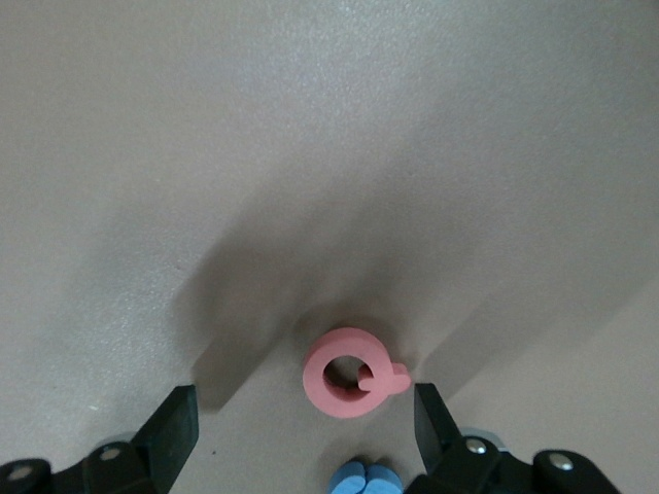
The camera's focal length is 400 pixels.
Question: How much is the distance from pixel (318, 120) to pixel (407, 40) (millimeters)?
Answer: approximately 37 millimeters

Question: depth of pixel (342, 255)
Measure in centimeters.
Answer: approximately 14.1 centimeters

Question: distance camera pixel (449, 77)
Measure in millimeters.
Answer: approximately 127 millimeters

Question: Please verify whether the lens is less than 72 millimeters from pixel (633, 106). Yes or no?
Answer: no

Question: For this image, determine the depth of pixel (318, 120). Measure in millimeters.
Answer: approximately 130 millimeters

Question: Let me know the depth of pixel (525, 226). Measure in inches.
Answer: approximately 5.5 inches

